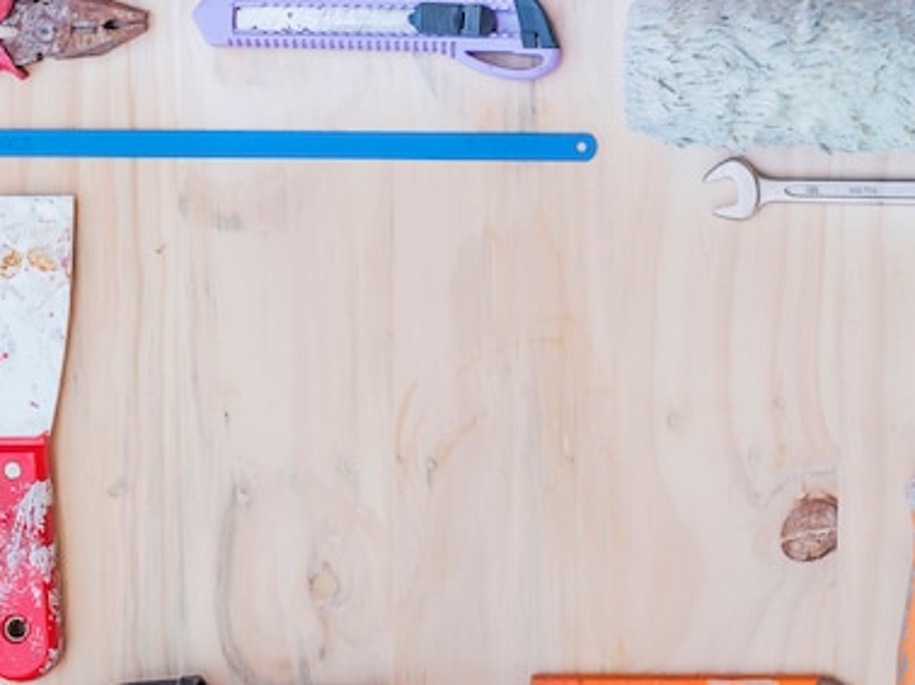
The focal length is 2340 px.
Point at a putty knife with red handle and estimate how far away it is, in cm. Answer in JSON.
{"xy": [18, 410], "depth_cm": 104.9}
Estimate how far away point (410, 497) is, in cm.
105.5
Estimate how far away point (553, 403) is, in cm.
105.3
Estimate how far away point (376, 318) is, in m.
1.053
